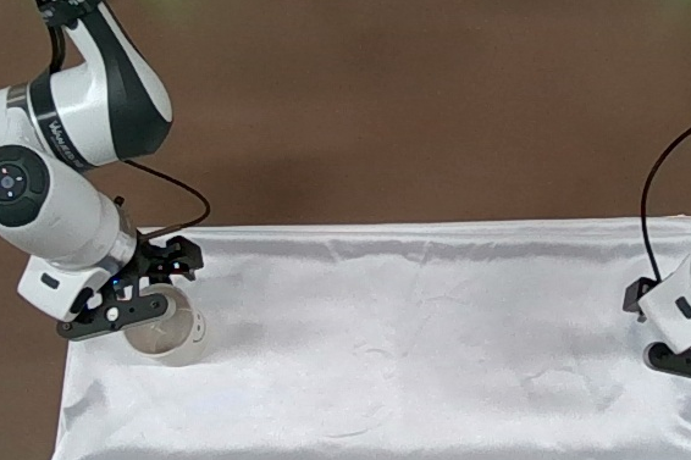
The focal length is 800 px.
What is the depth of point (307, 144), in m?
1.18
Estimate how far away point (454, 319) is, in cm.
107.6
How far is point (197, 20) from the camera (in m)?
1.26
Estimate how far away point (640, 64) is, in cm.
120.9
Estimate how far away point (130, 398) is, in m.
1.05
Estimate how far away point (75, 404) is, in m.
1.03
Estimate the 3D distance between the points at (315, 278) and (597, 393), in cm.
40.4
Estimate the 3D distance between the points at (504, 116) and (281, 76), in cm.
34.0
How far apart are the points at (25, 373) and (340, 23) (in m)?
0.67
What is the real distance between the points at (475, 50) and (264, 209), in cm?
39.8
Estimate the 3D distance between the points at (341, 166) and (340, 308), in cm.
21.1
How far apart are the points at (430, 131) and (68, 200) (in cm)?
59.2
